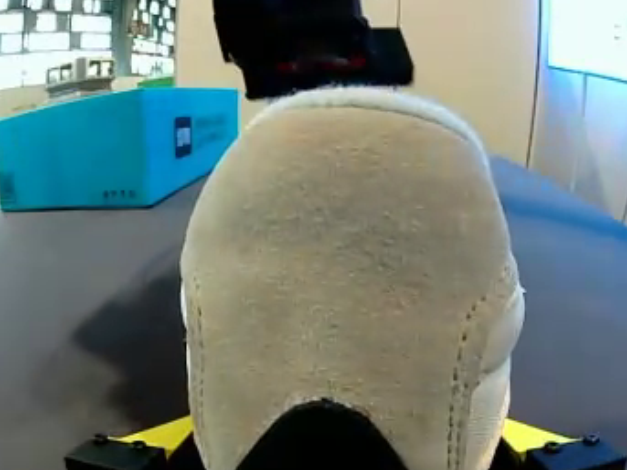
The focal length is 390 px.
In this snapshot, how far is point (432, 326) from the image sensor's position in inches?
2.62

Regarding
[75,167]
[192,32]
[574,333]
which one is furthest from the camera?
[192,32]

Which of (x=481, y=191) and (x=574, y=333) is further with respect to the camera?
(x=574, y=333)

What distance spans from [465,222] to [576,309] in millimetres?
220

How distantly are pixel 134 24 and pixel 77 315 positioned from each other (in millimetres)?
6241

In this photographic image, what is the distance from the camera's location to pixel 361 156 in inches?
2.70

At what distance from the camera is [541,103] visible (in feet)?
5.932

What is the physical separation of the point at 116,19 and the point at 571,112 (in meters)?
5.902

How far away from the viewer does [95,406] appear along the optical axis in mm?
142

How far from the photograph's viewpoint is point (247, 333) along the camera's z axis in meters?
0.071

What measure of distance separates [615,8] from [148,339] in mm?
2206

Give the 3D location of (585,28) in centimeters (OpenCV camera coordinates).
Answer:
(131.1, -108.7, 137.2)

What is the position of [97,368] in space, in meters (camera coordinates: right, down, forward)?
(-0.112, 0.064, 0.167)

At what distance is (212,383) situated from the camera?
0.236 feet

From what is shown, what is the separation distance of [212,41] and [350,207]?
282.0cm

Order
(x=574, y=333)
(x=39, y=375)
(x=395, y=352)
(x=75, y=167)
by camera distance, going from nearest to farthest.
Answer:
(x=395, y=352) < (x=39, y=375) < (x=574, y=333) < (x=75, y=167)

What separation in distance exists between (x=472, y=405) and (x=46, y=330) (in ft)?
0.780

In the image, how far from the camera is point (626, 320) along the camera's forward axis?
7.90 inches

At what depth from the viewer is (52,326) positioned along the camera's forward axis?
7.79 inches

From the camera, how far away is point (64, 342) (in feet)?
0.602

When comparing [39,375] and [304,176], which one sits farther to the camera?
[39,375]

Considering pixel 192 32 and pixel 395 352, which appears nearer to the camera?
pixel 395 352

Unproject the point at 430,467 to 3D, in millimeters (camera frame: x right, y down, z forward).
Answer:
(22, 44, 62)
